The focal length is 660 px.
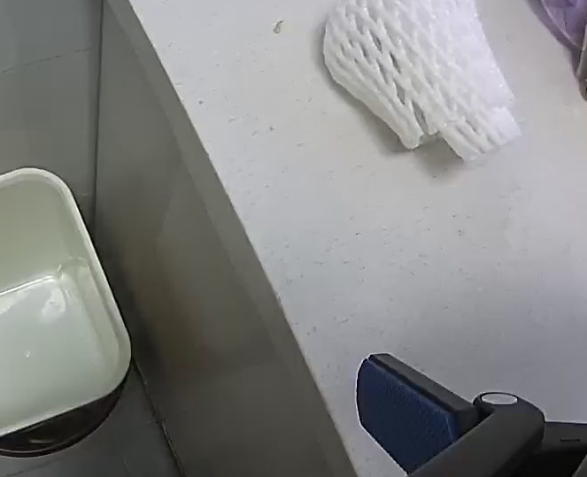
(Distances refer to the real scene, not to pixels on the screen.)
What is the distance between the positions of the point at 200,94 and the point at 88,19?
0.219 m

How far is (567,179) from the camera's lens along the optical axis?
367 millimetres

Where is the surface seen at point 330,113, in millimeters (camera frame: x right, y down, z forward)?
(21, -68, 335)

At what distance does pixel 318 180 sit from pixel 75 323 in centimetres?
46.4

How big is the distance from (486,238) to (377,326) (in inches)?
3.37

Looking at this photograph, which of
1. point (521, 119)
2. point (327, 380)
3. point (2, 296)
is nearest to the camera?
point (327, 380)

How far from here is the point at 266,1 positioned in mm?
350

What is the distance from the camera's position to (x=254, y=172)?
31.1 cm

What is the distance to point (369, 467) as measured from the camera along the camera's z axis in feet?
0.896

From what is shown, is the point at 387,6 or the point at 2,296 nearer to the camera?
the point at 387,6

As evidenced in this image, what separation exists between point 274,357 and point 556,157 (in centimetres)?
21.8

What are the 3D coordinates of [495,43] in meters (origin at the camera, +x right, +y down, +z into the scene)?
(0.143, -0.130, 0.394)

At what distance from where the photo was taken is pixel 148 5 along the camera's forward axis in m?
0.328

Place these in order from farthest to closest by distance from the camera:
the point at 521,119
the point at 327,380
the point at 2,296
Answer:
the point at 2,296, the point at 521,119, the point at 327,380

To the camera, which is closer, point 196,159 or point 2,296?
point 196,159

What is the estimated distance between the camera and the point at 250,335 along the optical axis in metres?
0.393

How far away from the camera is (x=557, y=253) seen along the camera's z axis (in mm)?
344

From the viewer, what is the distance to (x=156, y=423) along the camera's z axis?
35.39 inches

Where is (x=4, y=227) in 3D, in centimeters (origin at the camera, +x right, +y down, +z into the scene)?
(-30.7, -1.0, 60.7)

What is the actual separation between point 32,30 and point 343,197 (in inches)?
12.04

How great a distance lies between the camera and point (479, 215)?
338 mm

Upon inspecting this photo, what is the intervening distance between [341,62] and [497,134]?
9.2cm
